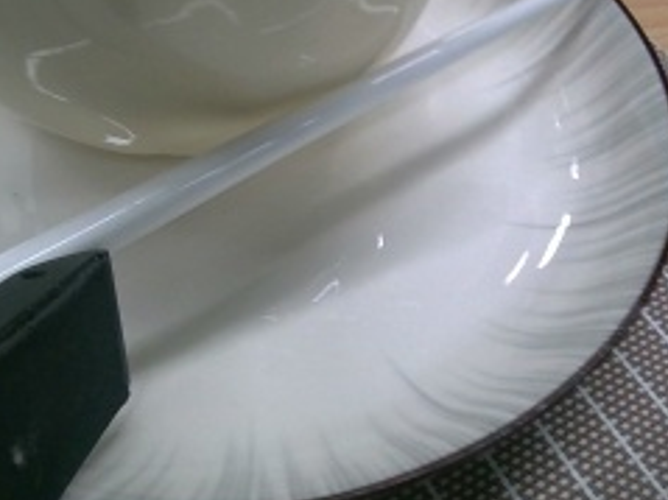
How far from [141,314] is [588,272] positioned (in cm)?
8.6

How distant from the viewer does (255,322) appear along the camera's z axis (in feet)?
0.391

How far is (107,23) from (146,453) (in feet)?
0.198

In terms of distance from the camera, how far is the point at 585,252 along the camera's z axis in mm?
117

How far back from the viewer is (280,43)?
0.305ft

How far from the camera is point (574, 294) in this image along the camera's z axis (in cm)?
10.9

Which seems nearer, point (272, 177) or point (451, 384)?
point (451, 384)

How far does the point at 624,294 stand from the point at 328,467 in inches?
2.22

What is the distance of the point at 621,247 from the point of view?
0.110m

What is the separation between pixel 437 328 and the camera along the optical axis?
4.59 inches

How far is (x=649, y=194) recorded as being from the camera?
0.374 ft

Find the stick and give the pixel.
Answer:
(280,143)

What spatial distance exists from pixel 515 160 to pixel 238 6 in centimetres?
8.3

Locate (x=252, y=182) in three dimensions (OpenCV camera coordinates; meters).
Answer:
(-0.018, -0.015, 0.138)

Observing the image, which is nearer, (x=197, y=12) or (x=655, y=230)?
(x=197, y=12)

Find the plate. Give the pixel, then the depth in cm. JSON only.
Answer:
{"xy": [378, 353], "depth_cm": 11.3}

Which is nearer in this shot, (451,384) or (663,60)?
(451,384)

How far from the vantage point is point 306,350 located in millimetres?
115

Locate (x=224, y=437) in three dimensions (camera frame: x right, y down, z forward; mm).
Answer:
(-18, 31, 99)
